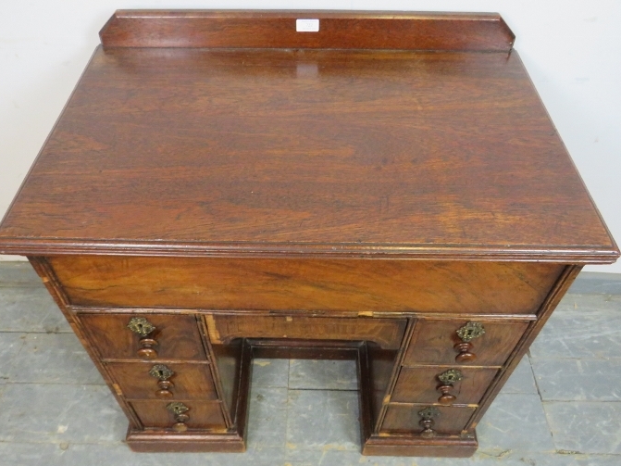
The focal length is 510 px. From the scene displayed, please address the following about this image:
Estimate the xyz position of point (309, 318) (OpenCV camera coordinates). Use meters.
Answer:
(0.00, 0.16, 0.93)

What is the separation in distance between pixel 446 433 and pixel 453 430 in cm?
2

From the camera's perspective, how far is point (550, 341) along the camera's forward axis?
161 cm

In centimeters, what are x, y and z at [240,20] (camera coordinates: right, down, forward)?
(-14, -43, 102)

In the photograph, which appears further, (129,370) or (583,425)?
(583,425)

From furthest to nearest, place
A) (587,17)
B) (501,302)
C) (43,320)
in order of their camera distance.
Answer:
(43,320), (587,17), (501,302)

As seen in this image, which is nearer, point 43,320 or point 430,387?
point 430,387

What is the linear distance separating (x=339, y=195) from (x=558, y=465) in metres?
1.07

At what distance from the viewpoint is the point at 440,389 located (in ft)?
3.55

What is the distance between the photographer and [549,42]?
109 centimetres

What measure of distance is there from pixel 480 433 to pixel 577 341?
474 millimetres

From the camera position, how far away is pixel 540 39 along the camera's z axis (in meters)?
1.09

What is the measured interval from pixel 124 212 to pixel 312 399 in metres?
0.93

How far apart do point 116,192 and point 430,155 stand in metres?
0.51

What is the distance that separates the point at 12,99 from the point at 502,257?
1161 mm

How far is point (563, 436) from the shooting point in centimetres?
140

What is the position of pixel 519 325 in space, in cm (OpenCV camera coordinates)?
(38, 17, 91)

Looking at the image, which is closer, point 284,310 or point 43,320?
point 284,310

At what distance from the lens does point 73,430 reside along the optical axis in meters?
1.39

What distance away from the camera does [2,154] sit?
1.34 meters

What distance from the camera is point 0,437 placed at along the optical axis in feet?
4.49

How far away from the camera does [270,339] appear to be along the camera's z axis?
4.99 feet

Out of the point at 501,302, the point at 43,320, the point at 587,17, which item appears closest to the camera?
the point at 501,302
